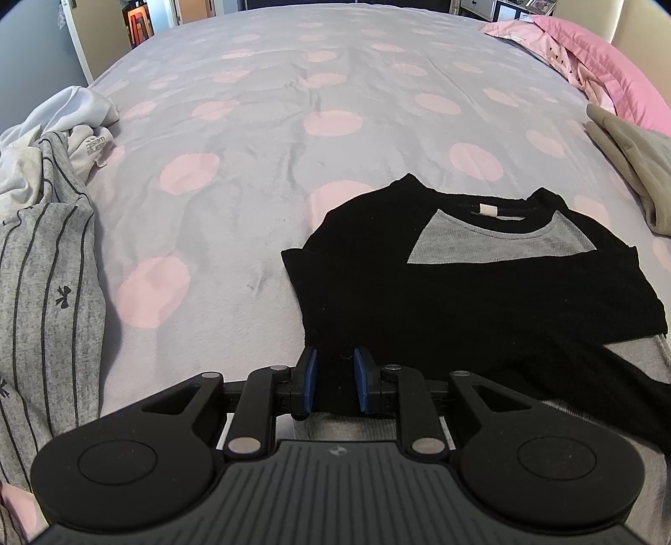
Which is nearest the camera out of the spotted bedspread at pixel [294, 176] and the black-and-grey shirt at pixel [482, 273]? the black-and-grey shirt
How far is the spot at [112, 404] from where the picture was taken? approx. 17.9 centimetres
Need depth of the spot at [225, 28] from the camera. approx. 69.5 centimetres
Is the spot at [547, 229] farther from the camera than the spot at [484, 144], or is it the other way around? the spot at [484, 144]
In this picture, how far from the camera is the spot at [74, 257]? approx. 18.8 centimetres
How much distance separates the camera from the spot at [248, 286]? approx. 23.4 centimetres
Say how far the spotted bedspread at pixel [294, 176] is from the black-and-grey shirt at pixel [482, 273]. approx. 19.7 centimetres
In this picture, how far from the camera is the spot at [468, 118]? approx. 38.5 centimetres
